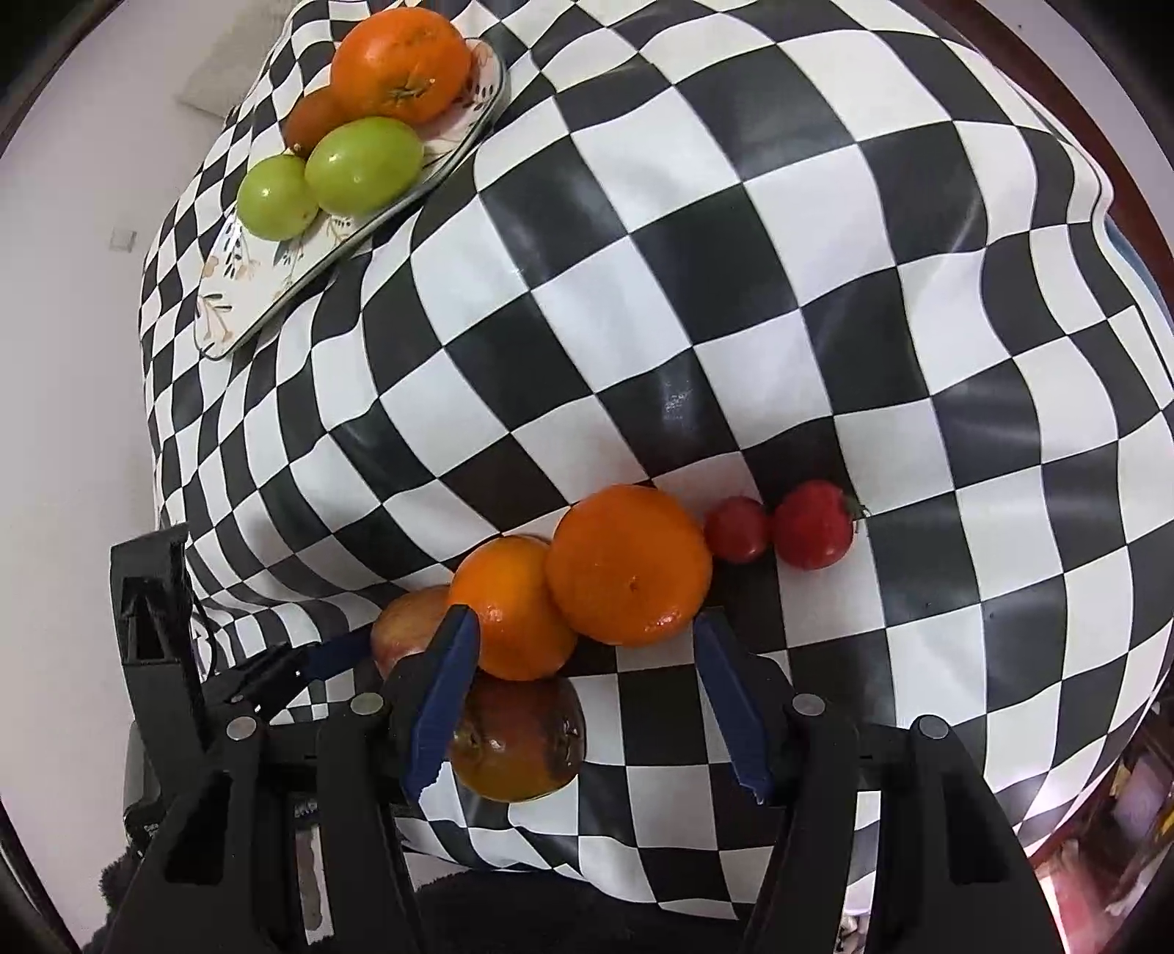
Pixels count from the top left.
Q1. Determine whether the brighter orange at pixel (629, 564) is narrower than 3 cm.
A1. no

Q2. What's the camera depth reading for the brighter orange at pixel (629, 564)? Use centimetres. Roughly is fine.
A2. 16

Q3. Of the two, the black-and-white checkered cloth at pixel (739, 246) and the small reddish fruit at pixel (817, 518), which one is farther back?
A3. small reddish fruit

